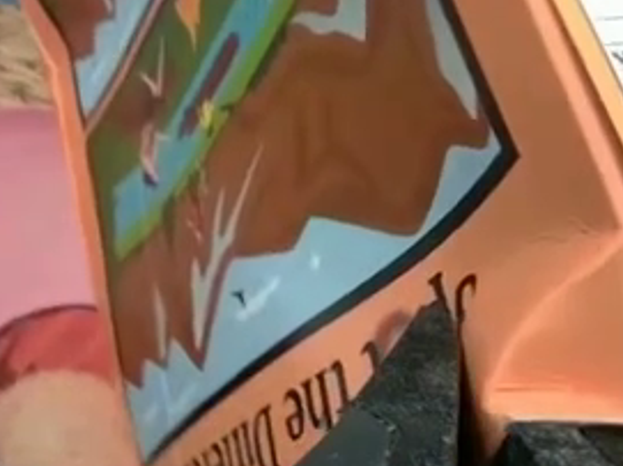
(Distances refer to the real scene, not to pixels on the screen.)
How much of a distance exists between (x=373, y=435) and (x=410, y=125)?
60 mm

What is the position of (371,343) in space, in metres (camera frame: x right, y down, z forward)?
(0.010, 0.018, 0.120)

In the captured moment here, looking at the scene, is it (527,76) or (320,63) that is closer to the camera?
(527,76)

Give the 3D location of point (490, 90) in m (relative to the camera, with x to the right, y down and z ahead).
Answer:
(0.025, -0.020, 0.102)

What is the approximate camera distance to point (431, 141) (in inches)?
4.41

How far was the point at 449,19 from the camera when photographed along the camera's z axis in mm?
108

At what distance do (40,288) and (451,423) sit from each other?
36.9 centimetres

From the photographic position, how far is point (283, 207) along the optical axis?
14.3 centimetres

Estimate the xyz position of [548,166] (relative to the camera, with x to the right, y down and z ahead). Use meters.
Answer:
(0.031, -0.009, 0.095)

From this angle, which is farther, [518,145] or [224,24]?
[224,24]

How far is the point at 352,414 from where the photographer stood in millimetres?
74

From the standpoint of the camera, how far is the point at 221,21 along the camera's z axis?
0.16 meters

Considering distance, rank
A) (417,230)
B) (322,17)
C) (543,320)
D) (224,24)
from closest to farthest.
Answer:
(543,320)
(417,230)
(322,17)
(224,24)

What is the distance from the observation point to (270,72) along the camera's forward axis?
148 millimetres

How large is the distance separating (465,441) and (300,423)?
0.167 ft

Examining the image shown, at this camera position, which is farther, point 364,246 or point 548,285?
point 364,246

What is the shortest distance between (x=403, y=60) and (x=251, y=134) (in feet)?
0.15

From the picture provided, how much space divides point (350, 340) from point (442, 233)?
0.03 meters

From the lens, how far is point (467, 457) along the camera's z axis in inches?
3.42

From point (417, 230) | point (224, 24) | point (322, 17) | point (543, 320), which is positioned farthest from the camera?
point (224, 24)

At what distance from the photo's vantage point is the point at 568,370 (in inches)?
3.54

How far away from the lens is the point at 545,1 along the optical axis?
98 millimetres
